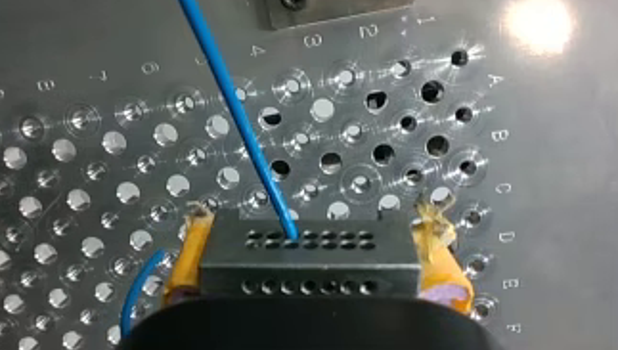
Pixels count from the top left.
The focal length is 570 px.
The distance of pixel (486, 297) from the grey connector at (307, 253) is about 167 millimetres.
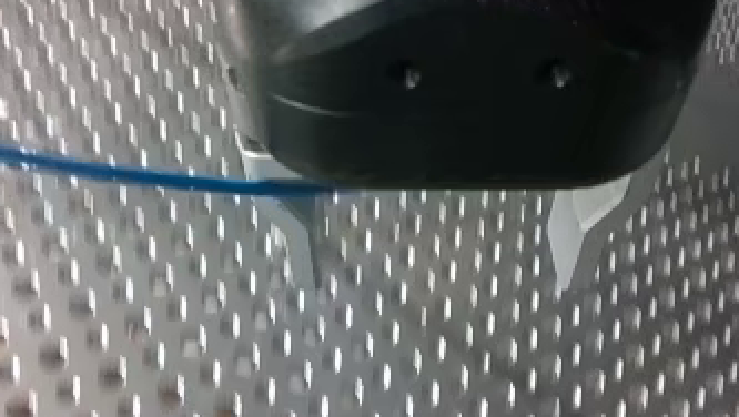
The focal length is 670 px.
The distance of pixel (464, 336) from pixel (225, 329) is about 96 millimetres.
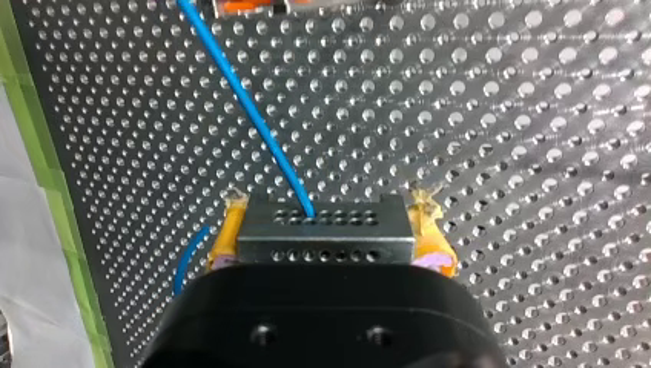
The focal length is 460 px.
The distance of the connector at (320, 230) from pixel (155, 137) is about 355 millimetres.
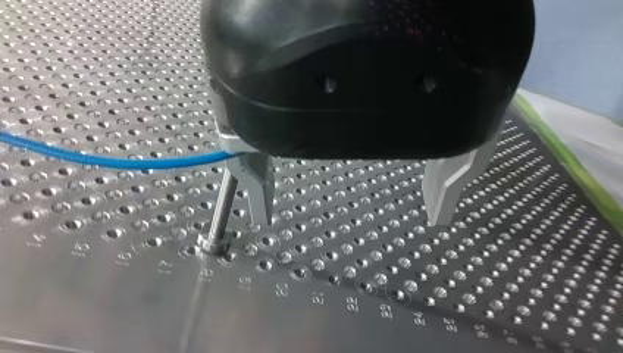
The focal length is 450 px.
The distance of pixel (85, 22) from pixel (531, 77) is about 898 millimetres.
